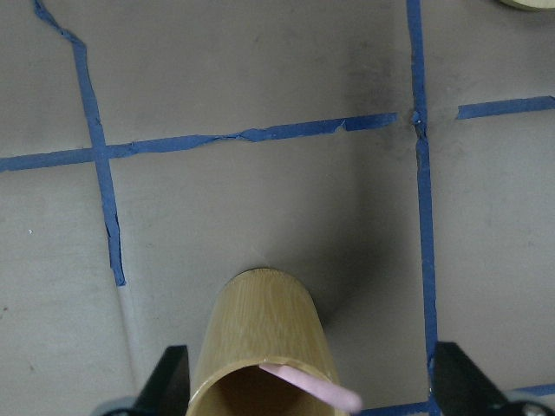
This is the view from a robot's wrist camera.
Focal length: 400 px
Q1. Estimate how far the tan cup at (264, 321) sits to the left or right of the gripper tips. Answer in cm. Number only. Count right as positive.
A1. -2.0

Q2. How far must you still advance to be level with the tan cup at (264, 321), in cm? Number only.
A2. 6.2

